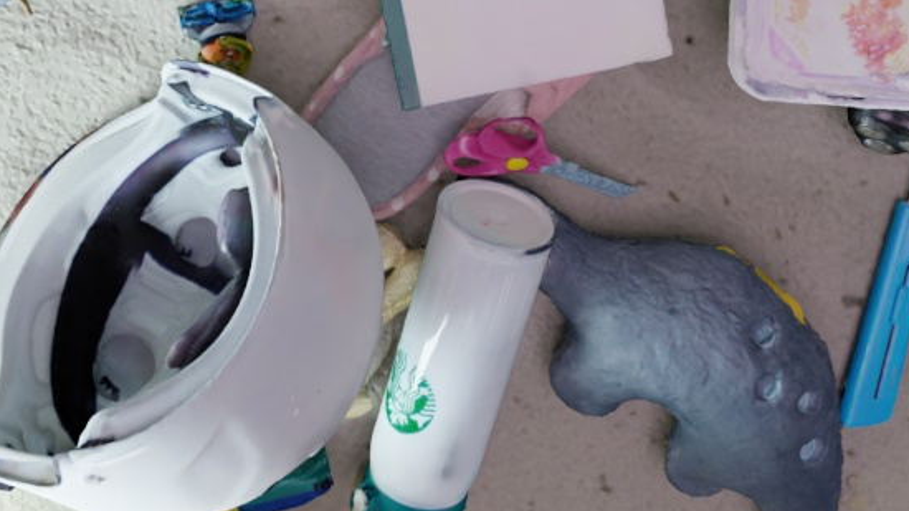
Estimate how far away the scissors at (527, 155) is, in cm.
84.9
